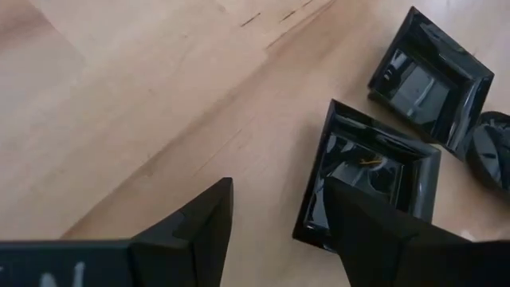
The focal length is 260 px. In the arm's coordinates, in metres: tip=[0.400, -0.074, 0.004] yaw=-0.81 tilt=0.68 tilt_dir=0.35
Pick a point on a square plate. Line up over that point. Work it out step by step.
Square plate: pixel (370, 156)
Going straight down, the gripper lands at: (276, 191)
Error right in the image ≈ 0.038 m
Error up in the image ≈ 0.014 m
Image right, in the arm's axes = (cos(yaw), sin(yaw)) = (cos(-0.81), sin(-0.81)) = (0.689, -0.724)
Image up, in the arm's axes = (-sin(yaw), cos(yaw)) = (0.724, 0.689)
Move = error right × image right + error up × image up = 0.038 × (0.689, -0.724) + 0.014 × (0.724, 0.689) = (0.036, -0.018) m
Target = tip + move = (0.400, -0.074) + (0.036, -0.018) = (0.436, -0.092) m
Distance to move = √(0.036² + (-0.018)²) = 0.040 m
Lined up already (within 0.02 m)? 0.040 ≥ 0.02, so no
